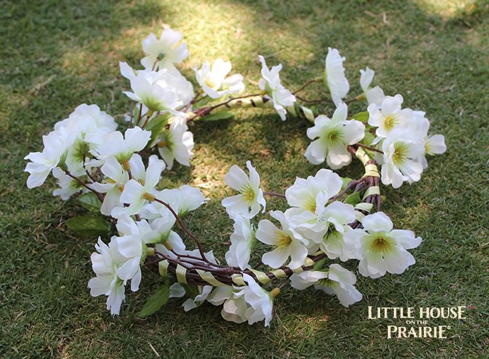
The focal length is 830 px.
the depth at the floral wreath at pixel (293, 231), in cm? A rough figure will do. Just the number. 50
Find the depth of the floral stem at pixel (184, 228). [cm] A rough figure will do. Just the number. 53
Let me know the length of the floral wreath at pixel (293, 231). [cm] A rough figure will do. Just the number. 25
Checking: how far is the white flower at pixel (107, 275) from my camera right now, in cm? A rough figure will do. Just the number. 51
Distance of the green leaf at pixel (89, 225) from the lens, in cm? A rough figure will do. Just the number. 57
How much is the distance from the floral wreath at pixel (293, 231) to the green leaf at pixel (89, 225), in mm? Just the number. 153
